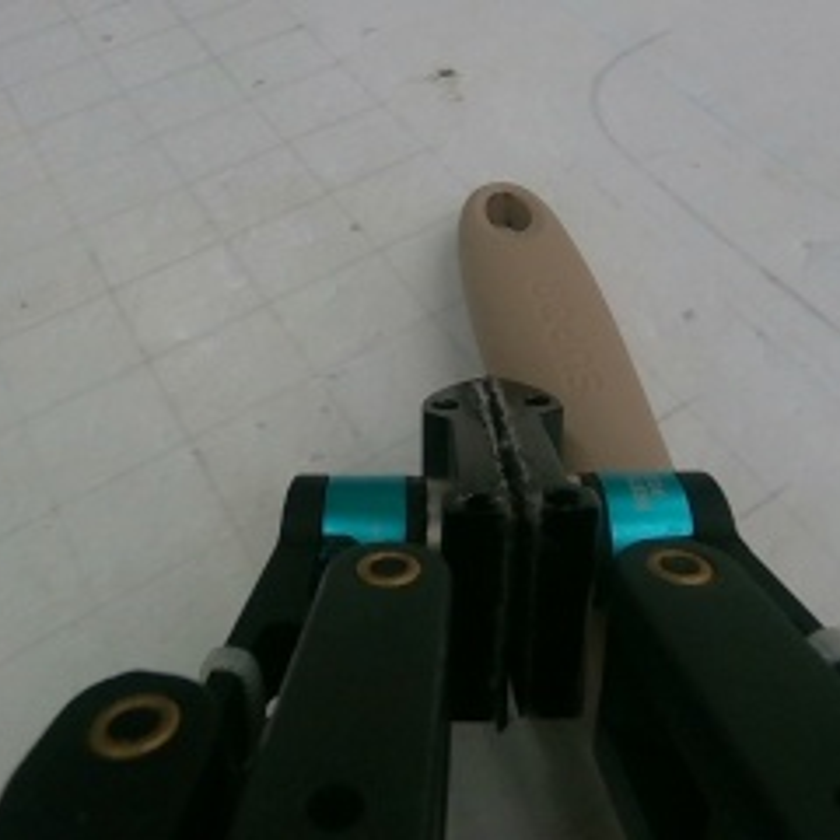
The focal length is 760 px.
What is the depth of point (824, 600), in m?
0.105
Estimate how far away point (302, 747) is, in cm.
4.9
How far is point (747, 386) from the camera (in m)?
0.125
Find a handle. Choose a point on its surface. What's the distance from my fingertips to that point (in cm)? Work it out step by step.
Where the fingertips would meet: pixel (465, 463), depth: about 11.2 cm
Handle: pixel (547, 334), depth: about 10.0 cm
Ahead = object depth - fingertip depth = 10.0 - 11.2 = -1.2 cm
Right of the fingertips: about 1.0 cm
Down from the fingertips: about -1.8 cm
Distance = sqrt(ahead^2 + right^2 + down^2) = sqrt((-1.2)^2 + 1.0^2 + (-1.8)^2) = 2.4 cm
